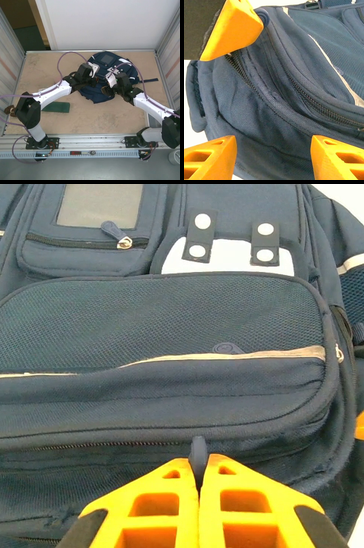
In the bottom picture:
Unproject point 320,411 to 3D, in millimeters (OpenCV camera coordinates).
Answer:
(63, 21, 130)

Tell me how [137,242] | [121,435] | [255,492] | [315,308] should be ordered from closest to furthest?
[255,492], [121,435], [315,308], [137,242]

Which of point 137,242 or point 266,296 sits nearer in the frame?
point 266,296

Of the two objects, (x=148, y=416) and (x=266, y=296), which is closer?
(x=148, y=416)

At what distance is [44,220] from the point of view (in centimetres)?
27.3

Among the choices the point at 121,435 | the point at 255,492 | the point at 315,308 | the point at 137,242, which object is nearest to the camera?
the point at 255,492

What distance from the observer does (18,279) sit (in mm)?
252

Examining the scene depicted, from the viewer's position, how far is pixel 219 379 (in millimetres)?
139

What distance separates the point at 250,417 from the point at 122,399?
0.062 m

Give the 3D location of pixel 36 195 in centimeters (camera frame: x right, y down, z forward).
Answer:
(-13.9, -16.3, 28.5)

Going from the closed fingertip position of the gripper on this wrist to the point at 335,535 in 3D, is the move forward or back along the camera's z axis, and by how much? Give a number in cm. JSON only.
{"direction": "back", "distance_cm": 4.1}

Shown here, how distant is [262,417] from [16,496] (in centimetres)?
13.7

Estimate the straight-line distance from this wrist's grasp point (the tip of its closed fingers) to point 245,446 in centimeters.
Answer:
3.8

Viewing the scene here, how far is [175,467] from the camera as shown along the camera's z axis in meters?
0.083

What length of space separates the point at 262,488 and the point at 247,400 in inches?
2.63

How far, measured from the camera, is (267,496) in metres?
0.067

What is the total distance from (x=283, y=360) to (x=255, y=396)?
0.074ft

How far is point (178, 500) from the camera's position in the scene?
2.77 inches

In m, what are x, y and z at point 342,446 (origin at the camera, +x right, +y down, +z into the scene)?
(0.073, 0.037, 0.131)

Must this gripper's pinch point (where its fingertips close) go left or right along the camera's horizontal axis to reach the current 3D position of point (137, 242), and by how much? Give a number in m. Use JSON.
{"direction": "left", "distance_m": 0.045}

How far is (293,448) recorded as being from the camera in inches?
5.21

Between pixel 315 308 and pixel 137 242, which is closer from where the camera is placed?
pixel 315 308

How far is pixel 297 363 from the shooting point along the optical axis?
0.452 ft

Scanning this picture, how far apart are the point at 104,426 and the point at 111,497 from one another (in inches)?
2.68

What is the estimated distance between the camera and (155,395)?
144 mm

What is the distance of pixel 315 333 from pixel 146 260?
0.163 metres

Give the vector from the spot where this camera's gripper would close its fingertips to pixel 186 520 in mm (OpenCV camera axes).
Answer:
(-4, -3, -35)
